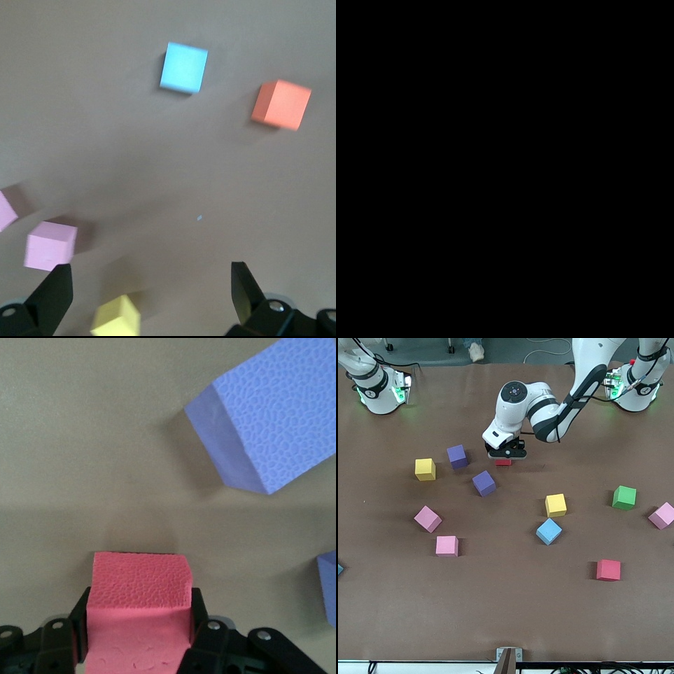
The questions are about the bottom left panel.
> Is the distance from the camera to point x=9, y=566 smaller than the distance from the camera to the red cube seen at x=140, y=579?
no
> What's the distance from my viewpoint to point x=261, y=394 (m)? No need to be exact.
It's about 0.12 m away.
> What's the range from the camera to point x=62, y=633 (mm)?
About 107 mm from the camera.
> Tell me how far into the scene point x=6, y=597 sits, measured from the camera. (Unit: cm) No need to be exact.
I'd say 18 cm.
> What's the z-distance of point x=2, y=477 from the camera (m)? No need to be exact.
Maybe 0.17 m.
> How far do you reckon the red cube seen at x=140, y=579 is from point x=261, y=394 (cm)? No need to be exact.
About 11 cm apart.
